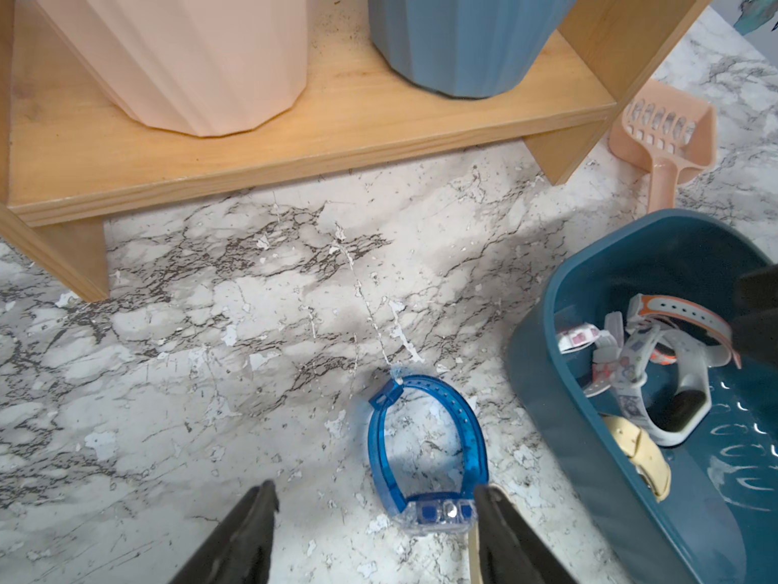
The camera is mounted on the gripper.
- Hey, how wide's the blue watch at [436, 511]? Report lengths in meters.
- 0.065m.
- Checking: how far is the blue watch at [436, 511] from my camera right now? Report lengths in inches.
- 6.2in.
